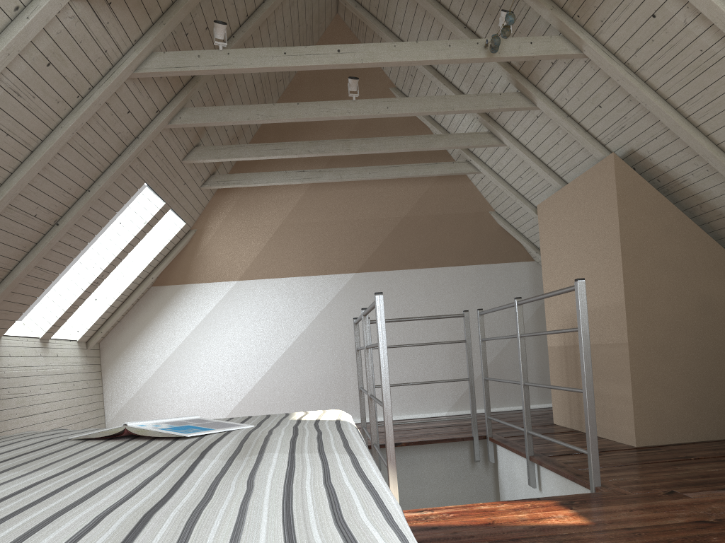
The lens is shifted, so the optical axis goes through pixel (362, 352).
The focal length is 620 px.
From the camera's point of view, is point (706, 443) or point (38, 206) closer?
point (38, 206)

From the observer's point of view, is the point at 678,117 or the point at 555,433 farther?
the point at 555,433

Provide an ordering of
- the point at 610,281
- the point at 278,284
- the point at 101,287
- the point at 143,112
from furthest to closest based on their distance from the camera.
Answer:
the point at 278,284
the point at 101,287
the point at 610,281
the point at 143,112

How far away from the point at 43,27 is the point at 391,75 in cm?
280

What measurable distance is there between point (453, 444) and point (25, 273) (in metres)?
2.86

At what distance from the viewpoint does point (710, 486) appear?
232 centimetres

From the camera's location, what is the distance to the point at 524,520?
2.07m

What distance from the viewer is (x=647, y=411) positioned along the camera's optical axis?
3243 mm

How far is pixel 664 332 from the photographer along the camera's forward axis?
3251 mm

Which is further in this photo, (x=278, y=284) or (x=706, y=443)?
(x=278, y=284)

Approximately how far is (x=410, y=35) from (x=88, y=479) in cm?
373

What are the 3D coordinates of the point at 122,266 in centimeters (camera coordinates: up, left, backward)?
(66, 183, -476)

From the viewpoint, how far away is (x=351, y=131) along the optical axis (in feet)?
15.3

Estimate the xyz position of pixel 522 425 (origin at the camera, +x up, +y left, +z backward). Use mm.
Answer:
(-517, -1136, -4409)

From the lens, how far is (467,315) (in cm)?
405

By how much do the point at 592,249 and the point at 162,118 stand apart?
2.45 meters

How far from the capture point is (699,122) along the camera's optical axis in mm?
2739

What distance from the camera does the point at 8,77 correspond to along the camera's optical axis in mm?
2164

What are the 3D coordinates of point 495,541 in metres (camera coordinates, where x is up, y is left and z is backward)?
(-0.57, -0.40, -1.86)

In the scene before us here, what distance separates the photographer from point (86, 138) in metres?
2.83

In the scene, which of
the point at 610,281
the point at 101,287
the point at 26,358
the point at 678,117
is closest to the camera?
the point at 678,117

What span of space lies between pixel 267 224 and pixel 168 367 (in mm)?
1474

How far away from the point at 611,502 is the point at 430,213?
3.37m
